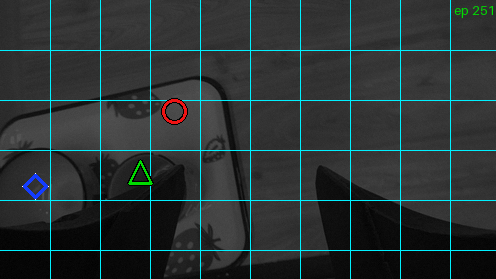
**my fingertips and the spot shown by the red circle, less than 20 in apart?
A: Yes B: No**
A: Yes

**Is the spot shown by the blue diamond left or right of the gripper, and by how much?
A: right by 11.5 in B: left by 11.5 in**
B: left by 11.5 in

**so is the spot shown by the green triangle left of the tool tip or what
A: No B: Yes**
B: Yes

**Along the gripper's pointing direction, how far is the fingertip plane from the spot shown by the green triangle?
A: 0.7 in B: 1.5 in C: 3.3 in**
C: 3.3 in

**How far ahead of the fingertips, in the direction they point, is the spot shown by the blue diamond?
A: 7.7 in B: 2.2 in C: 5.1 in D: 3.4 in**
D: 3.4 in

